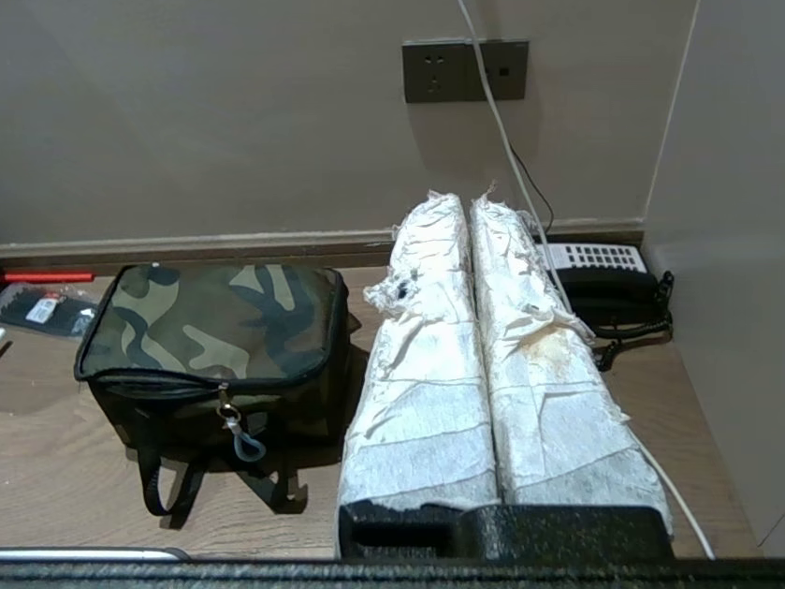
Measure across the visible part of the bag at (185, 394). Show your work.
Physical span ≈ 30.6 cm
Edge pixels: (94, 394), (344, 394)
Span in pixels = 344 - 94 = 250 px
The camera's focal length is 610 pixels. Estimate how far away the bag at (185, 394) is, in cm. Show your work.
Depth = focal length · physical span / span in pixels = 610 · 30.6 / 250 = 74.7 cm
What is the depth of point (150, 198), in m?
1.003
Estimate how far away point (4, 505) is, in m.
0.796
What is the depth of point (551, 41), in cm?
83.0
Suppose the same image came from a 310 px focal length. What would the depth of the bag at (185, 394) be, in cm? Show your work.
Depth = focal length · physical span / span in pixels = 310 · 30.6 / 250 = 37.9 cm
